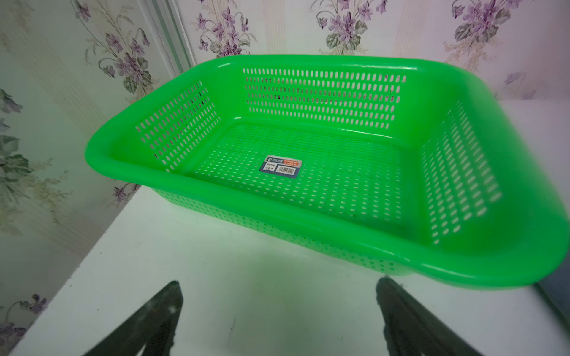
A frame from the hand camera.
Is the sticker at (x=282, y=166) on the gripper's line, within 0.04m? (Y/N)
Y
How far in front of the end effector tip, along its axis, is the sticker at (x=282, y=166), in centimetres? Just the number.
19.8
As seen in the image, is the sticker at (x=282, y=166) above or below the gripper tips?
above
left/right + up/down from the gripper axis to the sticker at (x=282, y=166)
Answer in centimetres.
right 0.1, then down 3.0
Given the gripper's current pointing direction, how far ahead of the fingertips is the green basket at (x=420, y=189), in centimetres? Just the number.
13.2
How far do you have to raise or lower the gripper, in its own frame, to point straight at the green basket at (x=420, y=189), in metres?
down 0.027
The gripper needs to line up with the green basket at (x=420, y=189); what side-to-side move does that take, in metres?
right 0.156
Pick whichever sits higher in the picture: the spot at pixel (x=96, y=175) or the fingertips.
the spot at pixel (x=96, y=175)
